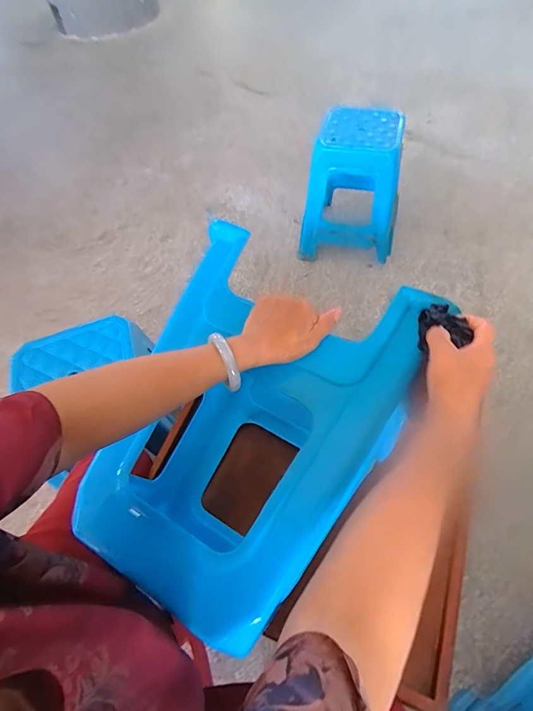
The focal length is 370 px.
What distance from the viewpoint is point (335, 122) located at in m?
1.360

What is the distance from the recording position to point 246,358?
416 mm

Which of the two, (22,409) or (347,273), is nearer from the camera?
(22,409)

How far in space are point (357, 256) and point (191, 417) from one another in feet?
3.684

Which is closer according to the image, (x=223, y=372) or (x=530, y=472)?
(x=223, y=372)

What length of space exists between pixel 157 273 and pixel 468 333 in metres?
1.511

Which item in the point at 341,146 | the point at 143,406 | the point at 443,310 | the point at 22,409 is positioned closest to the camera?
the point at 22,409

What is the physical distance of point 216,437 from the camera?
2.461ft

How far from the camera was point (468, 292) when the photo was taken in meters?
1.454

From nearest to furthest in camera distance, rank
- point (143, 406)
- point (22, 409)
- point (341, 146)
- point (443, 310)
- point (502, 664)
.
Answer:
1. point (22, 409)
2. point (143, 406)
3. point (443, 310)
4. point (502, 664)
5. point (341, 146)

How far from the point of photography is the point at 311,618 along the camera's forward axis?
0.288 metres

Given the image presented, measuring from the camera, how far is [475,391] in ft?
1.219

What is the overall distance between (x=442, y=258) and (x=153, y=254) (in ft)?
4.236

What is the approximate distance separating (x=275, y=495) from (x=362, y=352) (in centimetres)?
19.5

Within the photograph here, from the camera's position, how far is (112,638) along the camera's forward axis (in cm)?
32.9

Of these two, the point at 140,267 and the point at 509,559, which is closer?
the point at 509,559

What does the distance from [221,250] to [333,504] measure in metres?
0.371

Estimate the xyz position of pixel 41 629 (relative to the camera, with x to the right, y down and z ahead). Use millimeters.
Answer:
(-165, 201, 274)

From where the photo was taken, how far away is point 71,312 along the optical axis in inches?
63.05

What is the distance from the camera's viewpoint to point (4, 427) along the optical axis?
0.948ft

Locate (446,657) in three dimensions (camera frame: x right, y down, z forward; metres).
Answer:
(0.260, 0.434, 0.538)

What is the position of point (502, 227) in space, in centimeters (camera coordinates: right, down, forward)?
(100.5, -54.5, 159.0)

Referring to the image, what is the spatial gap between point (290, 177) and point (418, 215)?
0.615m
